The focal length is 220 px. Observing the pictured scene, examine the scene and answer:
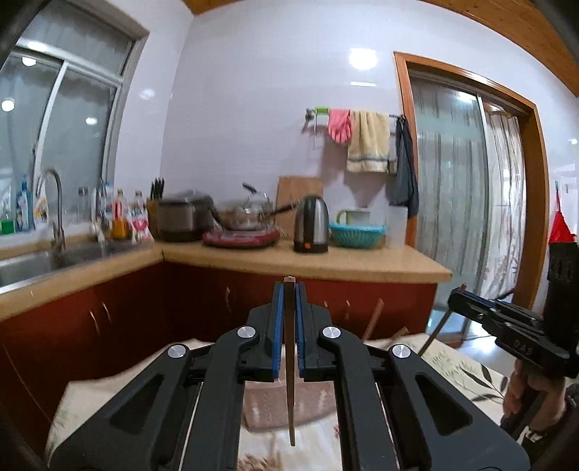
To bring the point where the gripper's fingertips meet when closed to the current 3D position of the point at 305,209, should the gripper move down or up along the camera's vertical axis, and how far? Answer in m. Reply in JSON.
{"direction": "up", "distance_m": 0.128}

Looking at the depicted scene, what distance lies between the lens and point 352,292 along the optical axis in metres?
0.708

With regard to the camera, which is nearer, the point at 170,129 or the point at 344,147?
the point at 344,147

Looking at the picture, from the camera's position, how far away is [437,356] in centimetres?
45.5

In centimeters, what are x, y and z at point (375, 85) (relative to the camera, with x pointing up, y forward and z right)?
(92.5, 109.0, 53.0)

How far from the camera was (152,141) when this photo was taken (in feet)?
4.269

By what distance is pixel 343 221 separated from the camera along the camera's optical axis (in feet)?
3.450

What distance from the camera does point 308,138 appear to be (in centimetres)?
122.1

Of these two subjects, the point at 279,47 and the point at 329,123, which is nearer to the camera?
the point at 329,123

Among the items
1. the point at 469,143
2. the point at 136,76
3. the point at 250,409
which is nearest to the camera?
the point at 250,409

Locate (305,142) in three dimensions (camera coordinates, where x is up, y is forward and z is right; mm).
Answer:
(537, 1227, 88)

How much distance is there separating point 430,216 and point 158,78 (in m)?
2.261

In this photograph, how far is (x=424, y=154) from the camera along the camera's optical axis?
130.9cm

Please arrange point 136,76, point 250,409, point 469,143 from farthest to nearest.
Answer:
point 469,143 → point 136,76 → point 250,409

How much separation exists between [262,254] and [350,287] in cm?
35.2

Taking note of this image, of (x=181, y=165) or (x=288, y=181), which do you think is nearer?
(x=288, y=181)

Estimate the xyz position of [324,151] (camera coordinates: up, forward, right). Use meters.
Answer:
(0.474, 1.212, 0.196)

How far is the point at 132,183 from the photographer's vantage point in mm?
1182

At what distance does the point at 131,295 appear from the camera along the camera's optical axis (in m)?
0.648

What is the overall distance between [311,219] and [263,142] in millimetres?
699

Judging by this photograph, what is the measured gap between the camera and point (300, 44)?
44.84 inches

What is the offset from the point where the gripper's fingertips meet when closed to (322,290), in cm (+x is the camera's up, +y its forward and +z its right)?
(-15.2, 59.1, 10.8)

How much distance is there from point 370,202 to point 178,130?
1.417 m

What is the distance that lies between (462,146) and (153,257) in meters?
2.060

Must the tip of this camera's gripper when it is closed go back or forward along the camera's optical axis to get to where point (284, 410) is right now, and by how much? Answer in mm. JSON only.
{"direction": "forward", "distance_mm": 146}

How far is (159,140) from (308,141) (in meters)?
1.123

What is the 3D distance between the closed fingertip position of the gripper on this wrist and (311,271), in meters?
0.593
